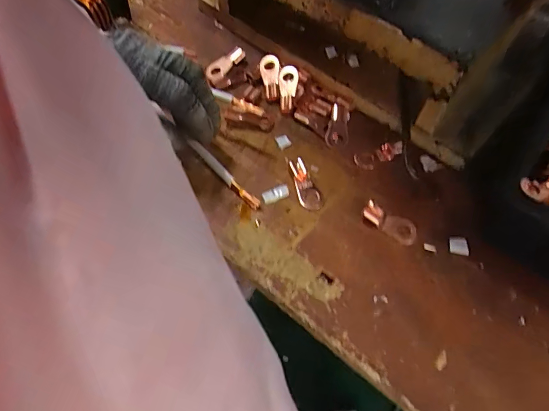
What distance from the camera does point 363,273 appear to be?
0.273 metres

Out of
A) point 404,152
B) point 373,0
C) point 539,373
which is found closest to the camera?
point 539,373

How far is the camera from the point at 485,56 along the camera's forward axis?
330 millimetres

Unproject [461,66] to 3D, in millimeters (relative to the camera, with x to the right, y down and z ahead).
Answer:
(121, -90, 263)

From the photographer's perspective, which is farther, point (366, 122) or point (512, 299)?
point (366, 122)

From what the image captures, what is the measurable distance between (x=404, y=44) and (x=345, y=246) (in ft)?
0.486

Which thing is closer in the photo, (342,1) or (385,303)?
(385,303)

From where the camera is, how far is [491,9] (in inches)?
11.98

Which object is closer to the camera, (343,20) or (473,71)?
(343,20)

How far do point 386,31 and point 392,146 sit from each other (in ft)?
0.288

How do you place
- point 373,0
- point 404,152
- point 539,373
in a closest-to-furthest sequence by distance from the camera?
point 539,373 < point 373,0 < point 404,152

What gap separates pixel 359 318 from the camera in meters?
0.262

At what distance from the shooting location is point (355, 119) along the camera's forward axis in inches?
13.62

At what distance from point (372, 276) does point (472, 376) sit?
0.267 ft

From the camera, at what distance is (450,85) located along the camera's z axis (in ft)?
0.906

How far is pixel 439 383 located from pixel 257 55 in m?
0.345

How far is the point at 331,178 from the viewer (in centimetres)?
31.5

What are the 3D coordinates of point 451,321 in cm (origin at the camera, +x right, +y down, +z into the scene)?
(11.4, 7.6, 26.3)

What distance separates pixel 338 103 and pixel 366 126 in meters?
0.031

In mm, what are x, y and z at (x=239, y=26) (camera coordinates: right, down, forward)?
(-36, -183, 401)

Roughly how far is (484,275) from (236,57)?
0.921 feet

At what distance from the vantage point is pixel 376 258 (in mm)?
280

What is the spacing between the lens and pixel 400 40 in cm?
28.3
